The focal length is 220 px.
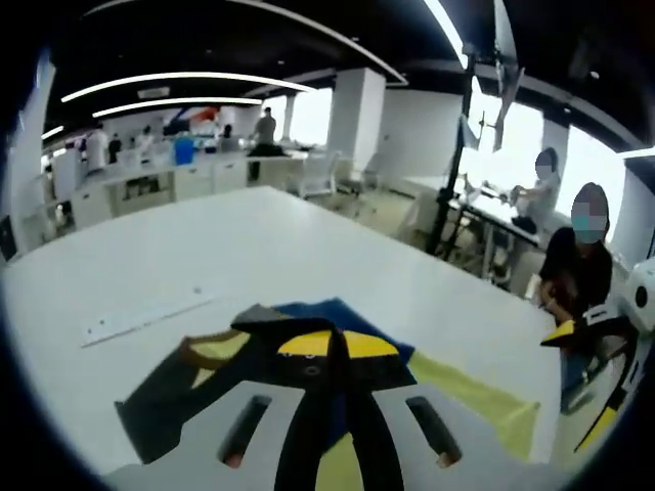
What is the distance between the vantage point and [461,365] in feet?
0.75

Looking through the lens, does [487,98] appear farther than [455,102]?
No

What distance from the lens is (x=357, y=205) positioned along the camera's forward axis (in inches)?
141.06

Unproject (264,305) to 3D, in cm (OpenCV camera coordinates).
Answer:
(-10.9, 9.9, 30.9)

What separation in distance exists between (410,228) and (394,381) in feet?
8.79

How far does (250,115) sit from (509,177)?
6.75m

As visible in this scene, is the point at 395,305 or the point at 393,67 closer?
the point at 395,305

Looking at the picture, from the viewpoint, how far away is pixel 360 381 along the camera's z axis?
0.207 ft

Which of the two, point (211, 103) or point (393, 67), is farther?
point (211, 103)

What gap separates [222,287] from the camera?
12.77 inches

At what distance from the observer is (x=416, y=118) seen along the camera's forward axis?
157.66 inches

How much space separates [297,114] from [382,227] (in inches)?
175.90

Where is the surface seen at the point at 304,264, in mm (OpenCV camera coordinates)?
(-63, 47, 427)

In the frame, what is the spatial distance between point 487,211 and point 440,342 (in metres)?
0.42

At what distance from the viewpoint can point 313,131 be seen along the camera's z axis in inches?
199.13

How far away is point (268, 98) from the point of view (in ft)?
18.18

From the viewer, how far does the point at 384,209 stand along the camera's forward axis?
11.908 feet

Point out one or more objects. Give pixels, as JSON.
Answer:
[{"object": "white strip", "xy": [143, 315]}]
